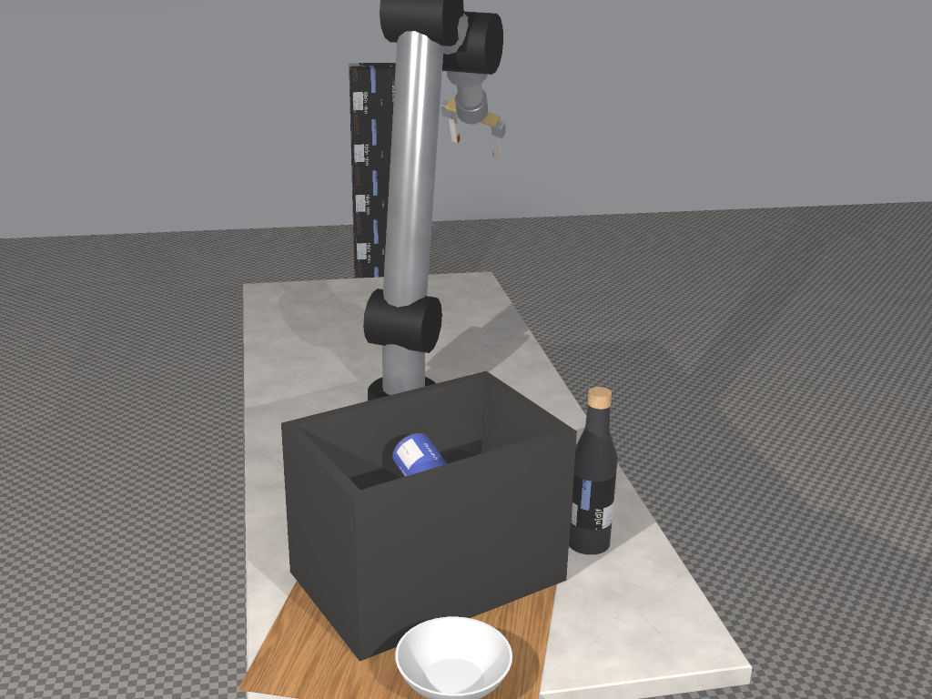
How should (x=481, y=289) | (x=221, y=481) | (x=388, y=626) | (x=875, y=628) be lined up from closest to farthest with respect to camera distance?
1. (x=388, y=626)
2. (x=481, y=289)
3. (x=875, y=628)
4. (x=221, y=481)

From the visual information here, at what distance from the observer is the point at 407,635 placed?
117.7 centimetres

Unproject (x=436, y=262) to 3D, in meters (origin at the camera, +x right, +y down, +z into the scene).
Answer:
(-0.150, -0.442, 5.247)

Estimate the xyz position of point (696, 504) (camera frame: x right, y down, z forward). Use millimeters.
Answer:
(716, 481, 3200)

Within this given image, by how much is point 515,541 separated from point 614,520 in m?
0.261

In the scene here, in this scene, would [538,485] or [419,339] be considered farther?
[419,339]

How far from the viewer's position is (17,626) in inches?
102.93

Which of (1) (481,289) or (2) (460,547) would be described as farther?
(1) (481,289)

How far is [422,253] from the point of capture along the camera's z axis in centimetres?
167.2

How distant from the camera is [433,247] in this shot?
5.475 m

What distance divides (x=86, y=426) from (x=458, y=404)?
257.1 centimetres

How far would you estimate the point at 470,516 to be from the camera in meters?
1.207

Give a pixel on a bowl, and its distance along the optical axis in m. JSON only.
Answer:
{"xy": [453, 658], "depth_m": 1.195}

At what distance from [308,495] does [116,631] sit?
1.637m

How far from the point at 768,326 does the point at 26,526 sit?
10.157 ft

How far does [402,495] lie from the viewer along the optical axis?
113.9 cm

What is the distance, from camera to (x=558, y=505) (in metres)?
1.283

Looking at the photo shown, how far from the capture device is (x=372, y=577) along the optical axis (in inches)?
45.60
